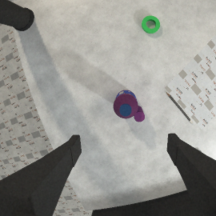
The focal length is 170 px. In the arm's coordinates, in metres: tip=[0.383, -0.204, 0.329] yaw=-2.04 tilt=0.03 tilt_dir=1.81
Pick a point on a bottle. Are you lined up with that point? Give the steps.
Bottle: pixel (126, 104)
Where the gripper would land: (126, 98)
Offset right in the image ≈ 0.000 m
Offset up in the image ≈ -0.009 m
Image right, in the arm's axes = (cos(yaw), sin(yaw)) = (cos(-2.04), sin(-2.04)) = (-0.452, -0.892)
Image up, in the arm's axes = (-sin(yaw), cos(yaw)) = (0.892, -0.452)
Move = offset right · image right + offset up · image up = 0.000 · (-0.452, -0.892) + (-0.009) · (0.892, -0.452) = (-0.008, 0.004) m
New position = tip + move = (0.383, -0.204) + (-0.008, 0.004) = (0.375, -0.200) m
Distance to move = √((-0.008)² + 0.004²) = 0.009 m
Lined up (within 0.02 m)? 0.009 < 0.02, so yes
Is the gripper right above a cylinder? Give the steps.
Cylinder: pixel (139, 115)
Where the gripper would land: (126, 98)
Offset right in the image ≈ 0.038 m
Offset up in the image ≈ -0.055 m
Image right, in the arm's axes = (cos(yaw), sin(yaw)) = (cos(-2.04), sin(-2.04)) = (-0.452, -0.892)
Image up, in the arm's axes = (-sin(yaw), cos(yaw)) = (0.892, -0.452)
Move = offset right · image right + offset up · image up = 0.038 · (-0.452, -0.892) + (-0.055) · (0.892, -0.452) = (-0.066, -0.009) m
New position = tip + move = (0.383, -0.204) + (-0.066, -0.009) = (0.317, -0.213) m
Distance to move = √((-0.066)² + (-0.009)²) = 0.067 m
Lined up (within 0.02 m)? 0.067 ≥ 0.02, so no
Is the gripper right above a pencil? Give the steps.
Pencil: pixel (179, 108)
Where the gripper would land: (126, 98)
Offset right in the image ≈ 0.180 m
Offset up in the image ≈ -0.051 m
Image right, in the arm's axes = (cos(yaw), sin(yaw)) = (cos(-2.04), sin(-2.04)) = (-0.452, -0.892)
Image up, in the arm's axes = (-sin(yaw), cos(yaw)) = (0.892, -0.452)
Move = offset right · image right + offset up · image up = 0.180 · (-0.452, -0.892) + (-0.051) · (0.892, -0.452) = (-0.127, -0.138) m
New position = tip + move = (0.383, -0.204) + (-0.127, -0.138) = (0.256, -0.342) m
Distance to move = √((-0.127)² + (-0.138)²) = 0.188 m
Lined up (within 0.02 m)? 0.188 ≥ 0.02, so no
